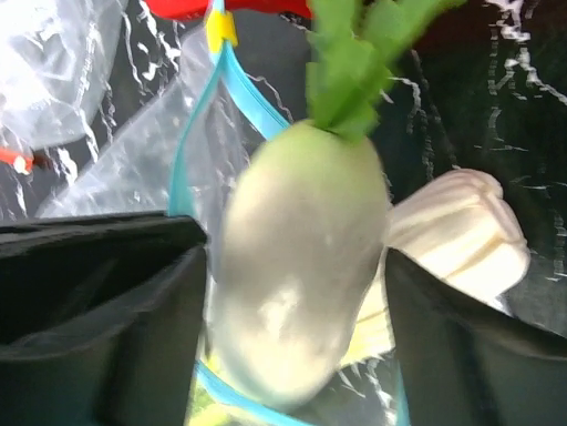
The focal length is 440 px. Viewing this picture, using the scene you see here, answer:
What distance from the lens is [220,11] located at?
170 millimetres

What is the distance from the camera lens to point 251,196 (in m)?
0.134

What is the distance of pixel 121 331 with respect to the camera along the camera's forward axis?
0.269 feet

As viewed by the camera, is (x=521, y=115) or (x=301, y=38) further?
(x=301, y=38)

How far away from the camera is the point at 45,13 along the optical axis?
360mm

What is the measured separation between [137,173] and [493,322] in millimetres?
328

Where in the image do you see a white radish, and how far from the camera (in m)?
(291, 277), 0.131 m

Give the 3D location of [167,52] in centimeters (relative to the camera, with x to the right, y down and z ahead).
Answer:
(-8.5, -11.8, 32.0)

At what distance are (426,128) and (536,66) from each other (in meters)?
0.053

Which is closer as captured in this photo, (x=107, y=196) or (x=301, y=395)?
(x=301, y=395)

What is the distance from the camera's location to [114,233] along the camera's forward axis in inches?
4.96

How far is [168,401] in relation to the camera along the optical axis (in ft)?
0.350

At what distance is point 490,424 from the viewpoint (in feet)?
0.224

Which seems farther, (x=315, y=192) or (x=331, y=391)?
(x=331, y=391)

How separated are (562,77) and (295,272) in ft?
0.458

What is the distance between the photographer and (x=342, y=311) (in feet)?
0.443

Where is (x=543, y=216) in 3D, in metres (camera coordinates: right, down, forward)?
(0.113, 0.002, 0.183)

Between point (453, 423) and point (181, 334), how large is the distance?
70 mm
